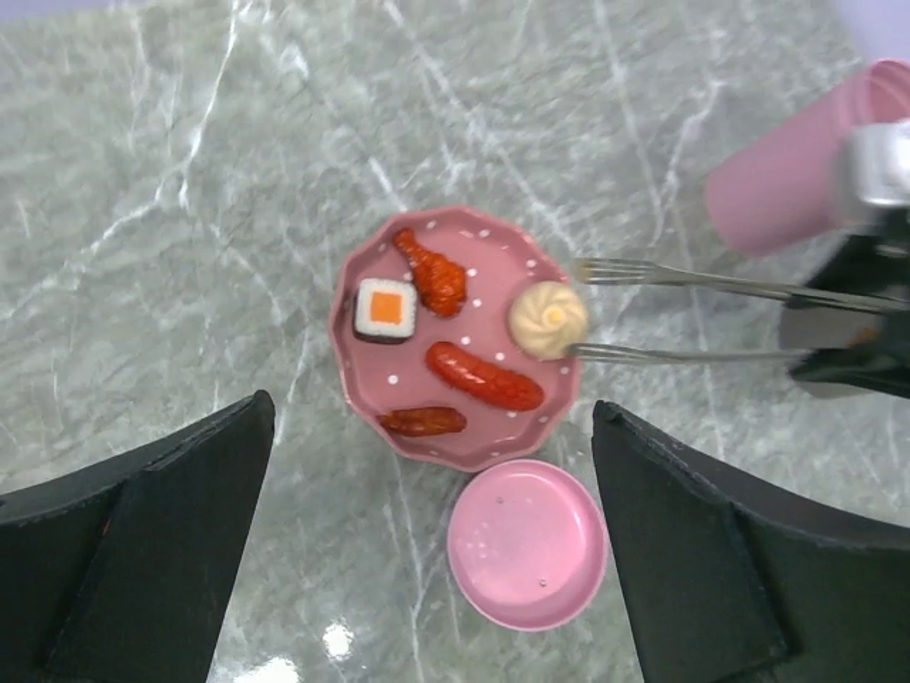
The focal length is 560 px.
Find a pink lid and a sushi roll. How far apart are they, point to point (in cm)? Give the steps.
Pink lid: at (529, 544), depth ≈ 40.2 cm
Sushi roll: at (387, 302), depth ≈ 38.3 cm
Offset across the image ≈ 20.0 cm
Depth offset = 40.2 - 38.3 = 1.9 cm
Total distance = sqrt(offset across the image^2 + depth offset^2) = sqrt(20.0^2 + 1.9^2) = 20.1 cm
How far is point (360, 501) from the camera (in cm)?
38.1
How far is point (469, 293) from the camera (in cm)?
42.9
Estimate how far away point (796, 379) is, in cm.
35.1
